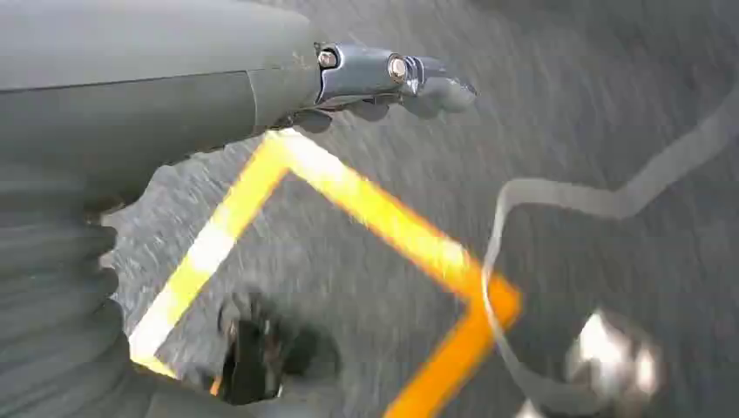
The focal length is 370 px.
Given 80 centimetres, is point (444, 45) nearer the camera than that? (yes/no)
Yes.
